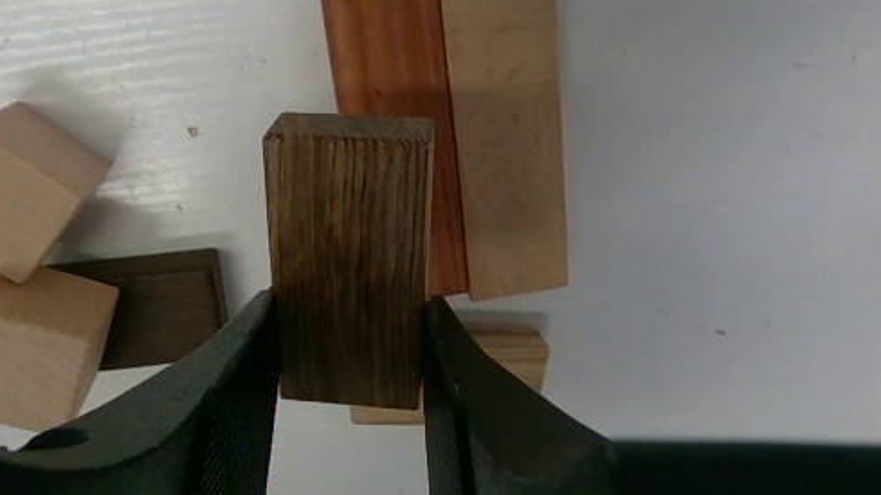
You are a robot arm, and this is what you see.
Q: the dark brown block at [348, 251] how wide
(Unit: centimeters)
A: 2.9
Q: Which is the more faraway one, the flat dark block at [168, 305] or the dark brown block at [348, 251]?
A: flat dark block
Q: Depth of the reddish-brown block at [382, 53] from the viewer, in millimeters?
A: 179
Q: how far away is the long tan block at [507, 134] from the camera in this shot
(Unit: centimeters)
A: 18.9
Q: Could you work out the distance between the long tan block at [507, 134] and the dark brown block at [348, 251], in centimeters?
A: 7.8
